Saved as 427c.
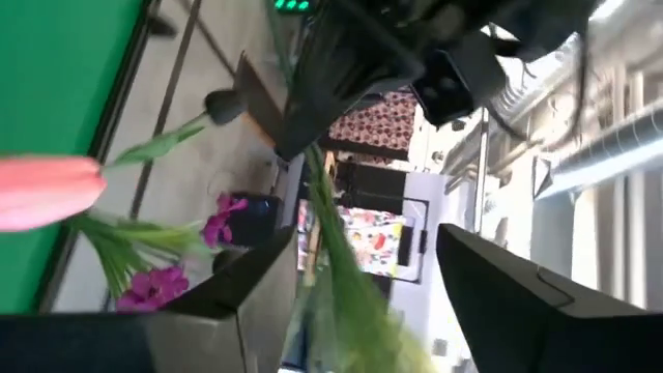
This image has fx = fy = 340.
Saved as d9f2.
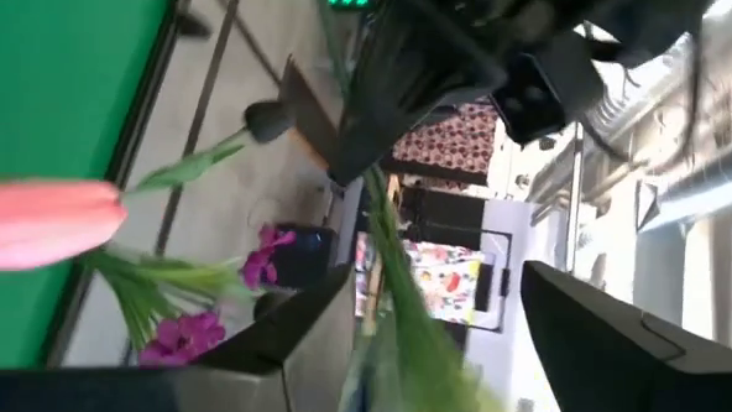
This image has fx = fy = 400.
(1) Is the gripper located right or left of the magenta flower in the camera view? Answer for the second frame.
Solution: right
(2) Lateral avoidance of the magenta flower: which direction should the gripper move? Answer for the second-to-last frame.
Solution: right
